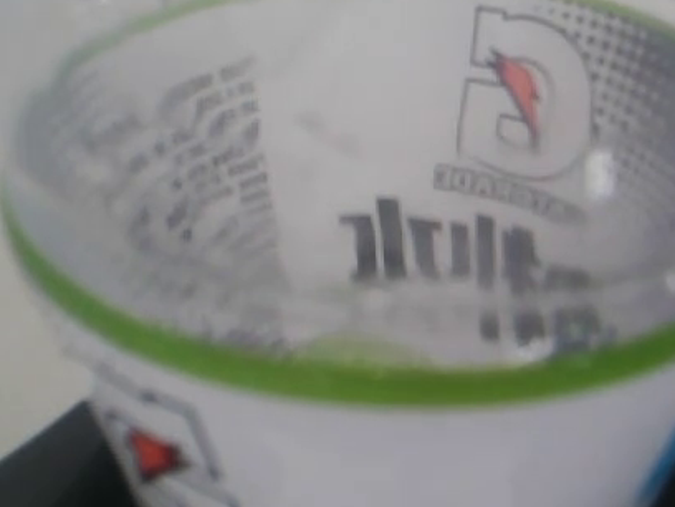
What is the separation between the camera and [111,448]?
0.089 m

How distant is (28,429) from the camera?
22.3cm

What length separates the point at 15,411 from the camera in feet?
0.750

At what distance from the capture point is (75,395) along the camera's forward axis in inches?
9.05

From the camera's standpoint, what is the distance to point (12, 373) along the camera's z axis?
0.240 metres
